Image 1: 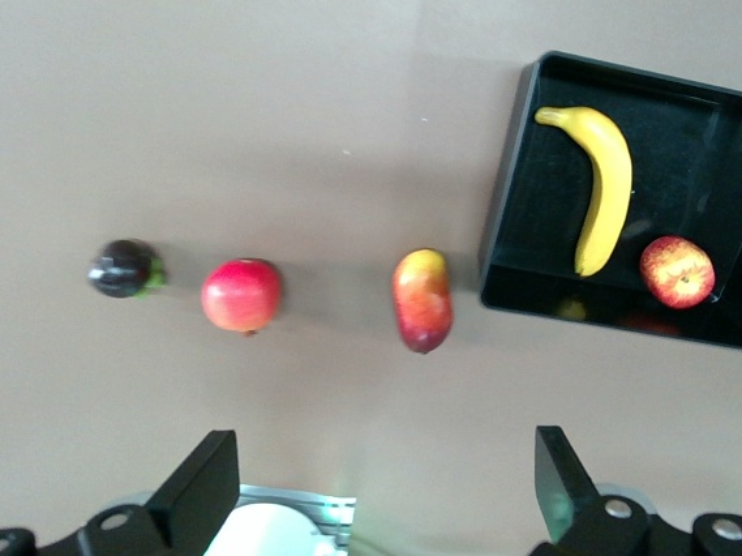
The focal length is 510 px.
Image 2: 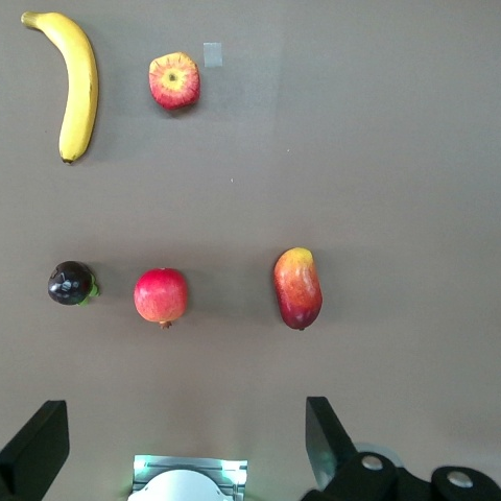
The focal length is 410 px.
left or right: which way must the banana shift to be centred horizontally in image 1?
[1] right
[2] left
[2]
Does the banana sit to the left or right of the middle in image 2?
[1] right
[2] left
[2]
